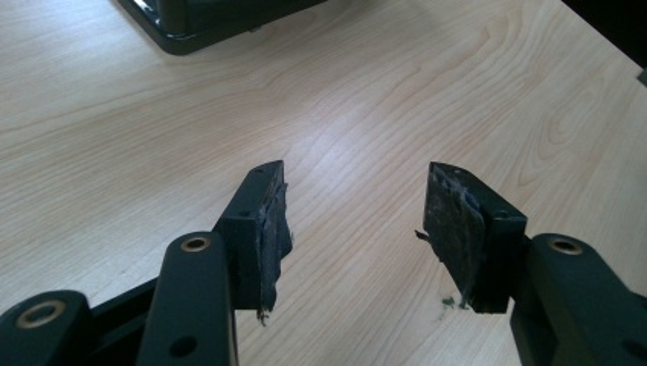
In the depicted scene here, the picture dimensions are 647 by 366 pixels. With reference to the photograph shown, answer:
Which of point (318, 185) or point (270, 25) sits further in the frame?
point (270, 25)

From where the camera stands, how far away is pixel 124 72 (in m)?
0.203

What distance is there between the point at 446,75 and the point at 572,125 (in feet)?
0.477

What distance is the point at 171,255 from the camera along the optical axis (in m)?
0.068

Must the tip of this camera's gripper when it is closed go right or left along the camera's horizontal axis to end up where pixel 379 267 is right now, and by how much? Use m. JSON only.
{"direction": "right", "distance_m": 0.023}

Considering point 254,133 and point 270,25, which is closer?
point 254,133

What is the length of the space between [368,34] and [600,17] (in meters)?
0.440

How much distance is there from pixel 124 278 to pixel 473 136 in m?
0.263

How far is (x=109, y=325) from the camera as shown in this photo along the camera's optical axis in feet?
0.210

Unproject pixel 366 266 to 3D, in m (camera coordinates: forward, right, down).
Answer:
(0.194, 0.025, 0.049)

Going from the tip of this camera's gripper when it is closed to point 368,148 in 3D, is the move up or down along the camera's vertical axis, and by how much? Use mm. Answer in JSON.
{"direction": "up", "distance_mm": 32}

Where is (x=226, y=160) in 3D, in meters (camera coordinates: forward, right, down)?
(0.197, -0.058, -0.013)

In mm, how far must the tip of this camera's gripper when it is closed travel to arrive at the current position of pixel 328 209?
90

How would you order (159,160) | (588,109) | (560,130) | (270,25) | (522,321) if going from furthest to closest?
(588,109), (560,130), (270,25), (159,160), (522,321)

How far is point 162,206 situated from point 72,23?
13.9cm

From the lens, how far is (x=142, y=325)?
65mm

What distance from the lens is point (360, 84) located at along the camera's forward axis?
261 millimetres

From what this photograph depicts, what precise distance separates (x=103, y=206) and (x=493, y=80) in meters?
0.337

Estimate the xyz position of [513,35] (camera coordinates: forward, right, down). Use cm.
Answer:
(37.5, 21.6, -16.8)

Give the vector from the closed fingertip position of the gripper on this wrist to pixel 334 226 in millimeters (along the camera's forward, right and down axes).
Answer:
(86, -3, 19)

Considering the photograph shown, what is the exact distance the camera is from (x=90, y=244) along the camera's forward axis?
0.156 m

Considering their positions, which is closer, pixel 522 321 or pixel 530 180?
pixel 522 321

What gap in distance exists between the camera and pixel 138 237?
0.164 metres

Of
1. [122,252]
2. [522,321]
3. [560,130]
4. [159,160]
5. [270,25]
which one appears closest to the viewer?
[522,321]

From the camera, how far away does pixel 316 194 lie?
20.5cm

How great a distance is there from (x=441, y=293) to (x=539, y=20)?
398 mm

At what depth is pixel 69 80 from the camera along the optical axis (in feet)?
0.622
